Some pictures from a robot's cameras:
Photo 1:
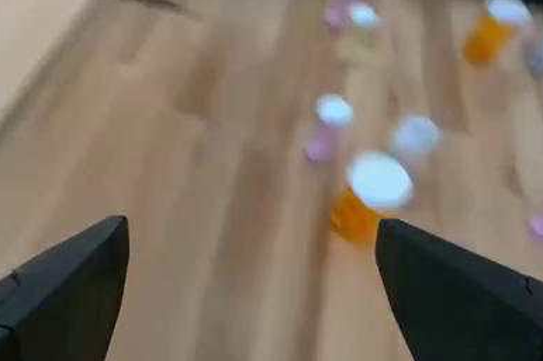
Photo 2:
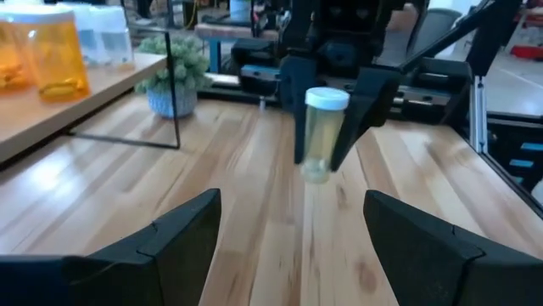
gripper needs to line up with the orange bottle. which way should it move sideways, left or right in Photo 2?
left
